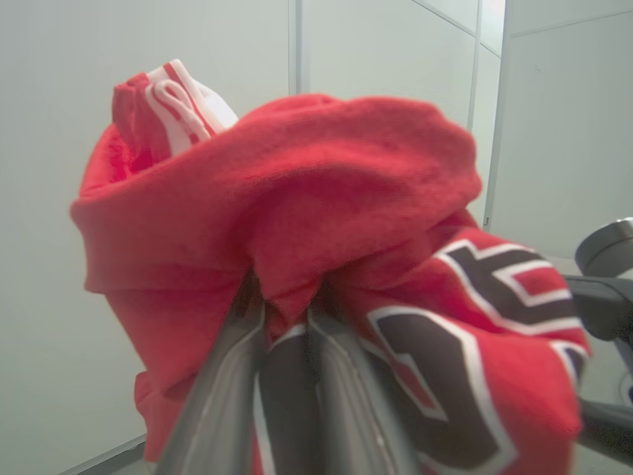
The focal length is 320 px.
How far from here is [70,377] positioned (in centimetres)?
54.9

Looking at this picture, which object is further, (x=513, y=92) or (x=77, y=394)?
(x=513, y=92)

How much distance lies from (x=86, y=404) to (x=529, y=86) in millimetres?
1639

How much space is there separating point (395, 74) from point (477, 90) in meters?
0.400

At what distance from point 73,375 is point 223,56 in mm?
688

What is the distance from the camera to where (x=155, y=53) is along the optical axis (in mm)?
553

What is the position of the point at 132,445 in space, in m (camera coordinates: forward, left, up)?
(0.662, 0.394, -0.450)

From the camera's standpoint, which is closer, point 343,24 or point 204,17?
point 204,17

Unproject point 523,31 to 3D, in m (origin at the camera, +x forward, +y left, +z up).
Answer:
(1.206, -0.769, 0.765)

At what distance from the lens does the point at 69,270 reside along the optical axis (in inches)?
20.44

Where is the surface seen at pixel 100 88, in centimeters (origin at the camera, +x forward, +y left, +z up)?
(50.1, 36.2, 25.0)

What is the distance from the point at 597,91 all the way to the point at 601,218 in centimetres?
41.8

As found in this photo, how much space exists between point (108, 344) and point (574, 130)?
4.951 ft

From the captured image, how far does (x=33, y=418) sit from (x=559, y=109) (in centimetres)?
168.2

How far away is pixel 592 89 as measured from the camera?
108.5 cm

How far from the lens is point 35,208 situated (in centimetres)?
46.7

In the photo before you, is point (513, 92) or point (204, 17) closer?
point (204, 17)

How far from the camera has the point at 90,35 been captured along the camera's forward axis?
475 mm

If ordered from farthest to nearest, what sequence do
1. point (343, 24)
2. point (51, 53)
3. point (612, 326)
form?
point (343, 24), point (51, 53), point (612, 326)

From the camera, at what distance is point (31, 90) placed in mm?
434

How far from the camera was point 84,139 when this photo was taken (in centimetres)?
49.9

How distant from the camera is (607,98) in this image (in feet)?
3.483

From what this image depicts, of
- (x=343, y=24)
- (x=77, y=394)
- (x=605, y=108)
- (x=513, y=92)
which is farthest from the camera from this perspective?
(x=513, y=92)
